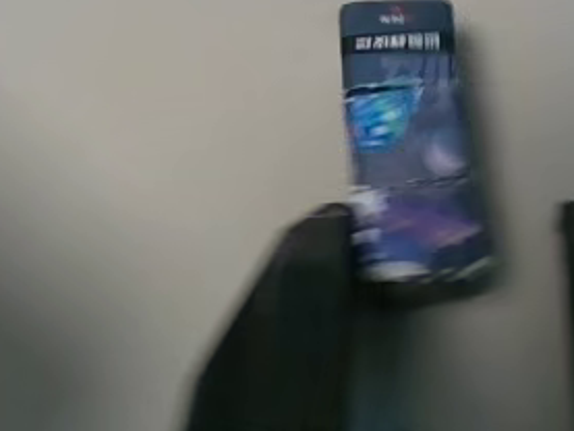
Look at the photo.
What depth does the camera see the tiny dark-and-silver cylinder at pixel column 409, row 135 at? 10.1 cm
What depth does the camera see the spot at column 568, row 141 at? 11.1 cm
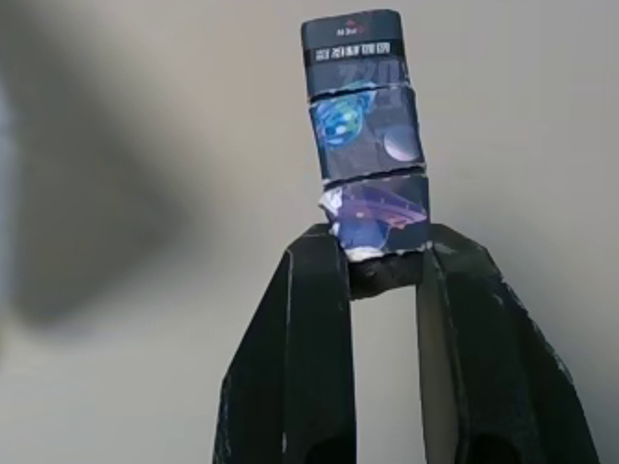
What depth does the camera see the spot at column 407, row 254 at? 11.3 cm
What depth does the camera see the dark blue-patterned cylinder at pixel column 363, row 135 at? 11.7 cm
